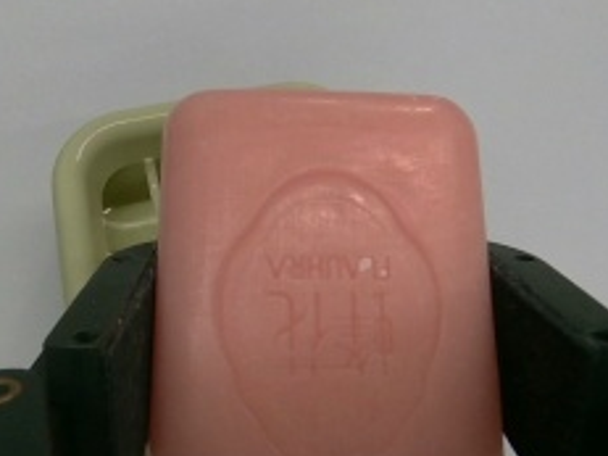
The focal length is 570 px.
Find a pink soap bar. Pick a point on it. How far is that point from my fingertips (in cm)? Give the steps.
Where the fingertips would meet: at (304, 288), depth ~ 11.4 cm
Pink soap bar: at (327, 441), depth ~ 7.3 cm
Ahead = object depth - fingertip depth = 7.3 - 11.4 = -4.1 cm
Right of the fingertips ~ 0.0 cm
Down from the fingertips ~ 1.7 cm
Total distance = sqrt(ahead**2 + right**2 + down**2) = sqrt((-4.1)**2 + 0.0**2 + 1.7**2) = 4.4 cm
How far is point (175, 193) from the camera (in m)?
0.082
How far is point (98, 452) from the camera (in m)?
0.069
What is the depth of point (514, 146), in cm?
19.2
